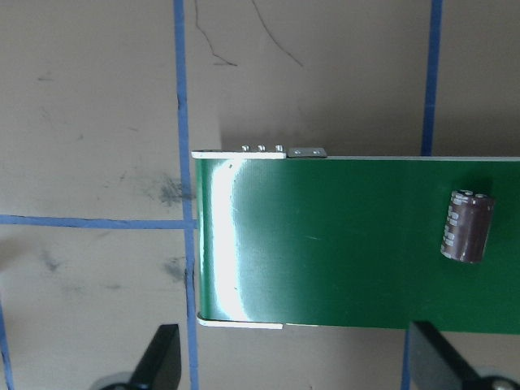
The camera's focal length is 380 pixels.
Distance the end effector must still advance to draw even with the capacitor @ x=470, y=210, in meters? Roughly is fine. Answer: 0.14
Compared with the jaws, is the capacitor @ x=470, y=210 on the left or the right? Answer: right
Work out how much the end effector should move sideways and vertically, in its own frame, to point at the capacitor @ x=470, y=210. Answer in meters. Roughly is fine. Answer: 0.15 to the right, then 0.03 up
